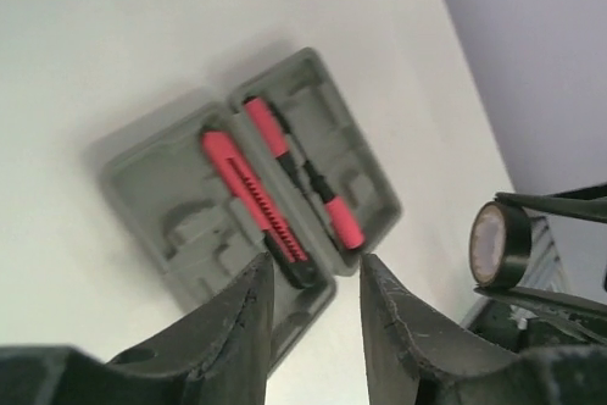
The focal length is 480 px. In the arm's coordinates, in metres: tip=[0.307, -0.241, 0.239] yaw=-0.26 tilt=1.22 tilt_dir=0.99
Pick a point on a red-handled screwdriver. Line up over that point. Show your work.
Red-handled screwdriver: pixel (272, 123)
Going straight down, the gripper lands at: (99, 295)
Offset right in the image ≈ 0.121 m
Offset up in the image ≈ 0.148 m
Image right, in the arm's axes = (cos(yaw), sin(yaw)) = (cos(-0.26), sin(-0.26)) = (0.966, -0.257)
Image up, in the arm's axes = (-sin(yaw), cos(yaw)) = (0.257, 0.966)
Move = offset right × image right + offset up × image up = 0.121 × (0.966, -0.257) + 0.148 × (0.257, 0.966) = (0.155, 0.112) m
Goal = tip + move = (0.307, -0.241) + (0.155, 0.112) = (0.462, -0.129) m
Length of the move = √(0.155² + 0.112²) = 0.191 m
Lined up already (within 0.02 m)? 0.191 ≥ 0.02, so no
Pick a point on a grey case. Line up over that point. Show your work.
Grey case: pixel (195, 231)
Going straight down, the gripper lands at: (99, 295)
Offset right in the image ≈ 0.059 m
Offset up in the image ≈ 0.048 m
Image right, in the arm's axes = (cos(yaw), sin(yaw)) = (cos(-0.26), sin(-0.26)) = (0.966, -0.257)
Image up, in the arm's axes = (-sin(yaw), cos(yaw)) = (0.257, 0.966)
Move = offset right × image right + offset up × image up = 0.059 × (0.966, -0.257) + 0.048 × (0.257, 0.966) = (0.069, 0.031) m
Goal = tip + move = (0.307, -0.241) + (0.069, 0.031) = (0.376, -0.210) m
Length of the move = √(0.069² + 0.031²) = 0.076 m
Lined up already (within 0.02 m)? 0.076 ≥ 0.02, so no
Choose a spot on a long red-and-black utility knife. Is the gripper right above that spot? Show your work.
Long red-and-black utility knife: pixel (299, 267)
Going straight down, the gripper lands at: (99, 295)
Offset right in the image ≈ 0.157 m
Offset up in the image ≈ 0.027 m
Image right, in the arm's axes = (cos(yaw), sin(yaw)) = (cos(-0.26), sin(-0.26)) = (0.966, -0.257)
Image up, in the arm's axes = (-sin(yaw), cos(yaw)) = (0.257, 0.966)
Move = offset right × image right + offset up × image up = 0.157 × (0.966, -0.257) + 0.027 × (0.257, 0.966) = (0.159, -0.014) m
Goal = tip + move = (0.307, -0.241) + (0.159, -0.014) = (0.466, -0.255) m
Length of the move = √(0.159² + (-0.014)²) = 0.160 m
Lined up (within 0.02 m)? 0.160 ≥ 0.02, so no
